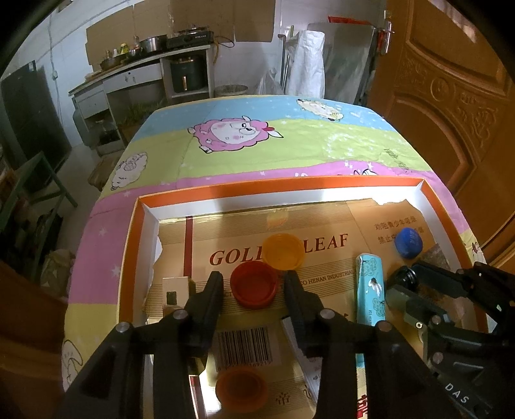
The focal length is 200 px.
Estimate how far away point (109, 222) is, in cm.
16.1
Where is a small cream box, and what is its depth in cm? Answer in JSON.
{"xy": [175, 290], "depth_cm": 10.5}
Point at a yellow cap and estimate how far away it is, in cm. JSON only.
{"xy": [283, 251], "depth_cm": 13.5}
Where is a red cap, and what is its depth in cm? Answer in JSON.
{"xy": [254, 284], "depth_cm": 12.2}
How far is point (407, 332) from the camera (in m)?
0.102
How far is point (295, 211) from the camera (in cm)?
16.9
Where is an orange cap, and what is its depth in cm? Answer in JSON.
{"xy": [241, 388], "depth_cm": 8.2}
